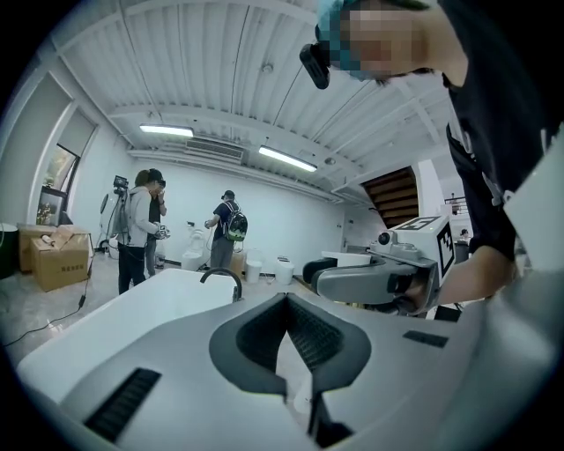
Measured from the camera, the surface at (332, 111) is 1.605 metres away.
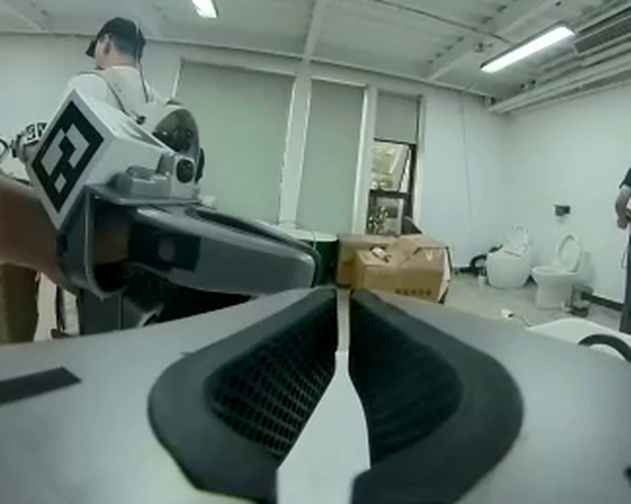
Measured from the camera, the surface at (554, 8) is 1.636 metres away.
